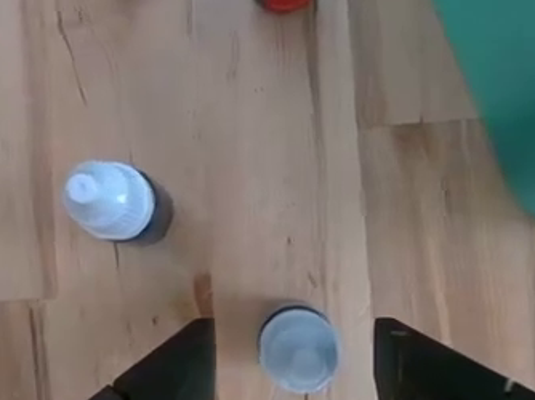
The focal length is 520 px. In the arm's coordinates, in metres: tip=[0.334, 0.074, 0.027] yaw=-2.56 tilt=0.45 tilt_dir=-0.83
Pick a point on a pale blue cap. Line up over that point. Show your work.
Pale blue cap: at (298, 351)
Where the gripper would land: (301, 339)
Error right in the image ≈ 0.000 m
Error up in the image ≈ -0.002 m
Image right, in the arm's axes = (cos(yaw), sin(yaw)) = (cos(-2.56), sin(-2.56)) = (-0.836, -0.549)
Image up, in the arm's axes = (-sin(yaw), cos(yaw)) = (0.549, -0.836)
Move = error right × image right + error up × image up = 0.000 × (-0.836, -0.549) + (-0.002) × (0.549, -0.836) = (-0.001, 0.002) m
Target = tip + move = (0.334, 0.074) + (-0.001, 0.002) = (0.333, 0.076) m
Length of the move = √((-0.001)² + 0.002²) = 0.002 m
Lined up already (within 0.02 m)? 0.002 < 0.02, so yes
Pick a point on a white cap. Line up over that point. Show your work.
White cap: at (114, 204)
Where the gripper would land: (301, 339)
Error right in the image ≈ -0.038 m
Error up in the image ≈ 0.027 m
Image right, in the arm's axes = (cos(yaw), sin(yaw)) = (cos(-2.56), sin(-2.56)) = (-0.836, -0.549)
Image up, in the arm's axes = (-sin(yaw), cos(yaw)) = (0.549, -0.836)
Move = error right × image right + error up × image up = -0.038 × (-0.836, -0.549) + 0.027 × (0.549, -0.836) = (0.047, -0.002) m
Target = tip + move = (0.334, 0.074) + (0.047, -0.002) = (0.381, 0.072) m
Length of the move = √(0.047² + (-0.002)²) = 0.047 m
Lined up already (within 0.02 m)? 0.047 ≥ 0.02, so no
